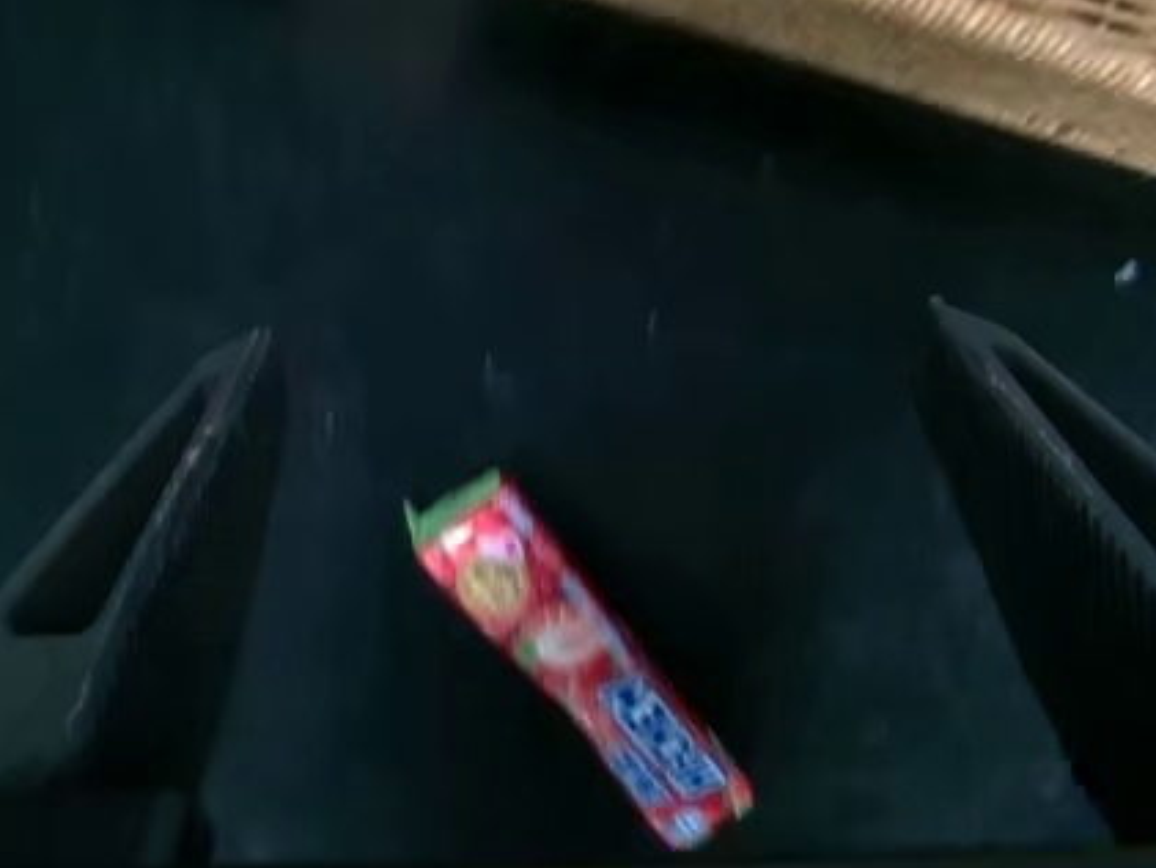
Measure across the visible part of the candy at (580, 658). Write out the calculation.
Real size ≈ 2.6 cm
Opposite edges: (544, 688), (621, 626)
Size in the image = √((621 - 544)² + (688 - 626)²) = 99 px
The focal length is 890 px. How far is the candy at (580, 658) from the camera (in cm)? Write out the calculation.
Distance = focal length × real size / size in the image = 890 × 2.6 / 99 = 23.4 cm
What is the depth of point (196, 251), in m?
0.219
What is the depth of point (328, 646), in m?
0.245
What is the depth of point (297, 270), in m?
0.223
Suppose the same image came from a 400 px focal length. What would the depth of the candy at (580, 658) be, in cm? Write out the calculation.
Distance = focal length × real size / size in the image = 400 × 2.6 / 99 = 10.5 cm
